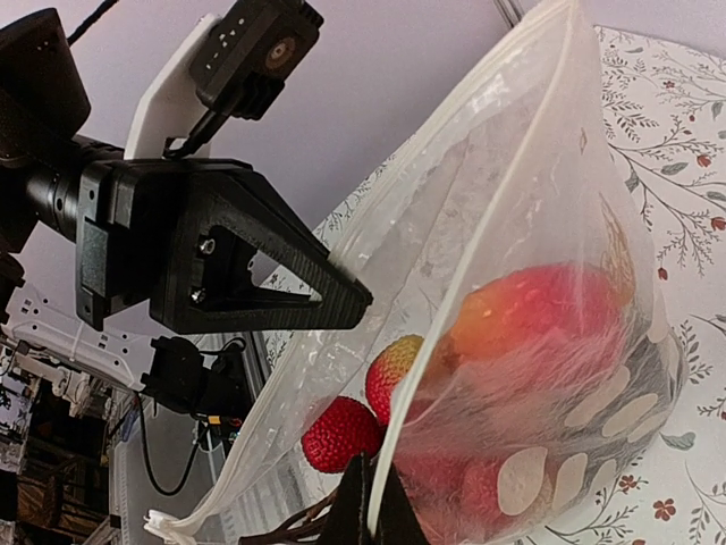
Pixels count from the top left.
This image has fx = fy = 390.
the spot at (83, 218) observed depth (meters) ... 0.112
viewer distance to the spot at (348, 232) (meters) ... 0.141
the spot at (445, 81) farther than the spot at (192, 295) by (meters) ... 0.470
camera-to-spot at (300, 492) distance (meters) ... 0.373
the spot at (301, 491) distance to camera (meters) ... 0.374
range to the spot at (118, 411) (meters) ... 0.806
